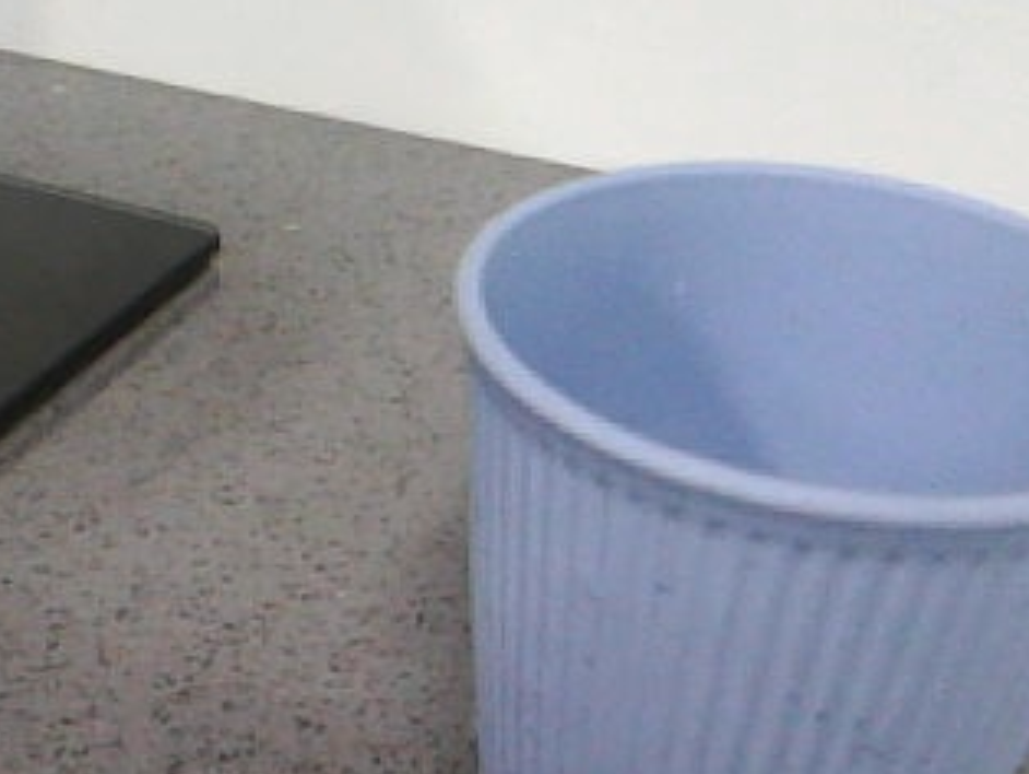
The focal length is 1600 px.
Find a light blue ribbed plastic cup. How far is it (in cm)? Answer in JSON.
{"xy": [834, 444], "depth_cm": 22.3}
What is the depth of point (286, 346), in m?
0.390
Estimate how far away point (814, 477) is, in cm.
22.7
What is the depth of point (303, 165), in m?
0.476
